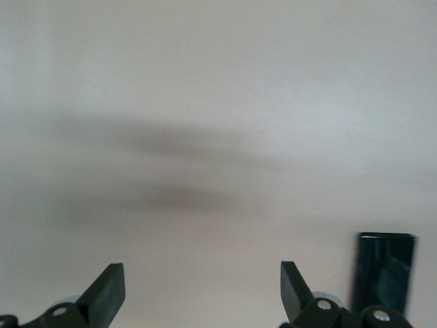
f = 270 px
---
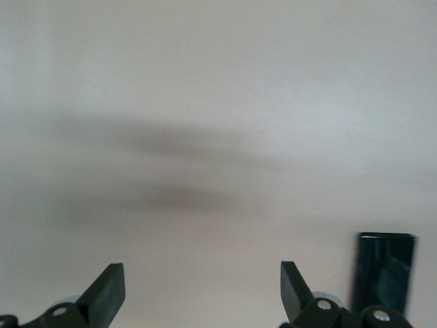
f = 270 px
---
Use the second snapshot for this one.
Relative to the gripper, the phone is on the right.
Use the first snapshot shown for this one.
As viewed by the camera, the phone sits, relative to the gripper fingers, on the right.
